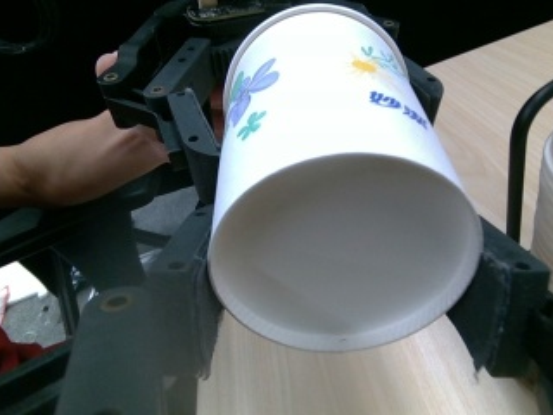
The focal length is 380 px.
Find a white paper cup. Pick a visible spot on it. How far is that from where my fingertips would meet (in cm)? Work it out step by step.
Where the fingertips would meet: pixel (326, 228), depth ≈ 11.2 cm
White paper cup: pixel (346, 246), depth ≈ 6.7 cm
Forward = object depth - fingertip depth = 6.7 - 11.2 = -4.5 cm
Right of the fingertips ≈ 0.0 cm
Down from the fingertips ≈ 0.0 cm
Distance = √(forward² + right² + down²) = √((-4.5)² + 0.0² + 0.0²) = 4.5 cm
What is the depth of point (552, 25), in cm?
47.5
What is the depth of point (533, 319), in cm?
6.7
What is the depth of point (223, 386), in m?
0.238
